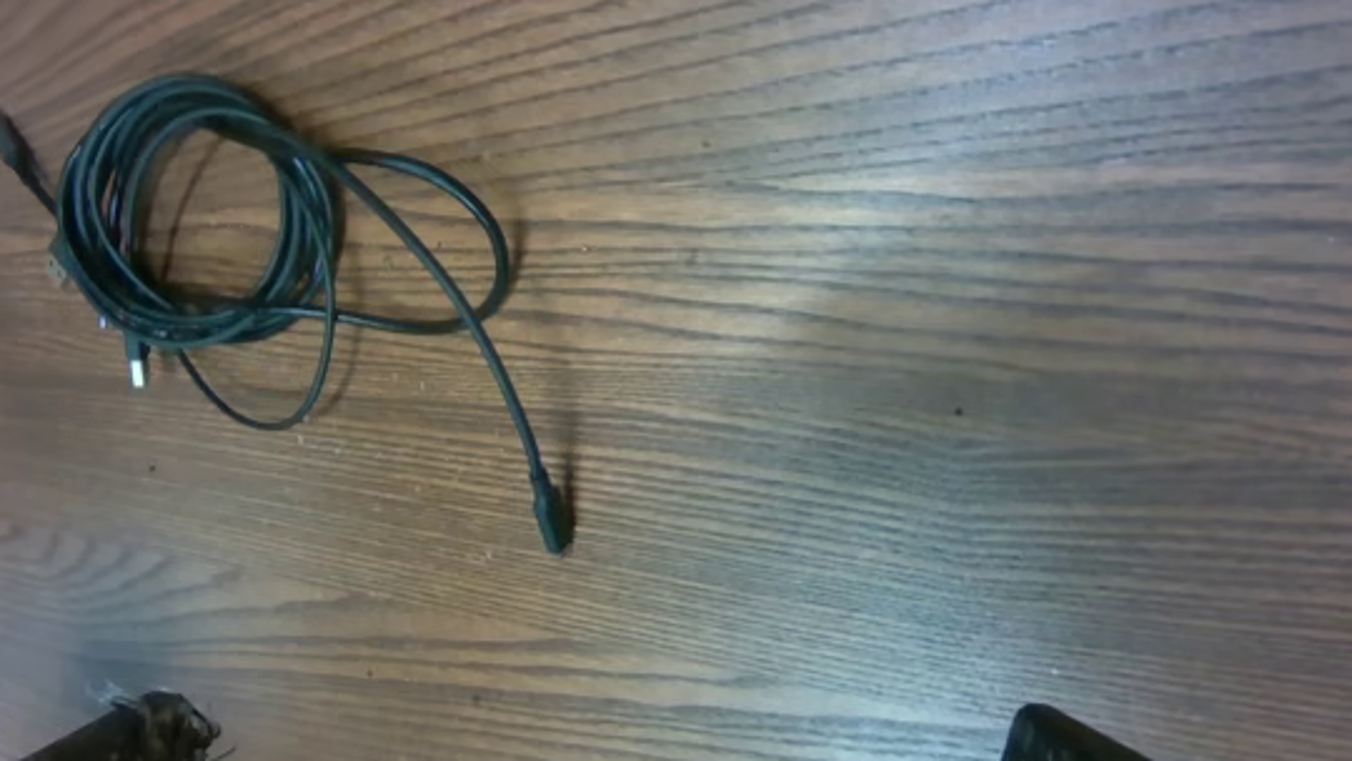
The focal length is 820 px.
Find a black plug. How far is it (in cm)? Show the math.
Location: (554, 514)
Opposite edges: (549, 480), (560, 554)
Size in pixels = sqrt((560 - 549)**2 + (554 - 480)**2) = 75 px
Actual size ~ 2.8 cm
Distance from the camera = focal length * actual size / size in pixels = 820 * 2.8 / 75 = 30.6 cm
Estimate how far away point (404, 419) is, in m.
0.317
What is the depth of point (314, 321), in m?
0.323
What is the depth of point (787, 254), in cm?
23.7
